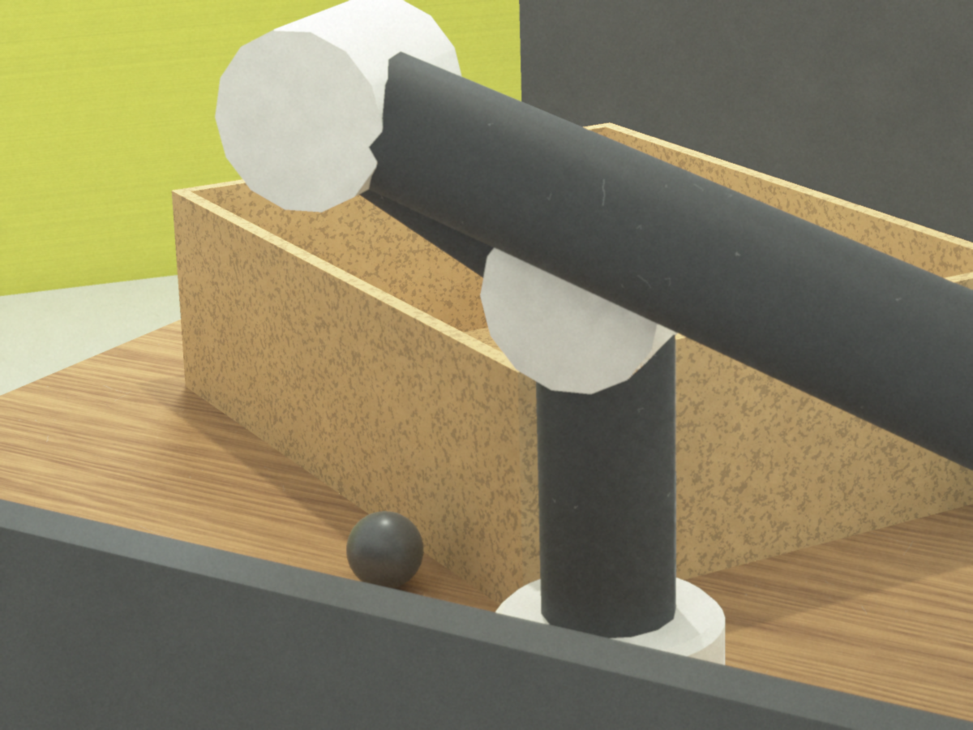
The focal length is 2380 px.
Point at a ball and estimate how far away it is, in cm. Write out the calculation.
Location: (384, 549)
Edges: (348, 540), (422, 557)
Size in the image = √((422 - 348)² + (557 - 540)²) = 76 px
True size ≈ 3.6 cm
Depth = focal length × true size / size in the image = 2380 × 3.6 / 76 = 112.7 cm
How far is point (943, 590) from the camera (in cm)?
110.7
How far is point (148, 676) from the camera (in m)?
0.812
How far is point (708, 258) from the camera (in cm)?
85.1
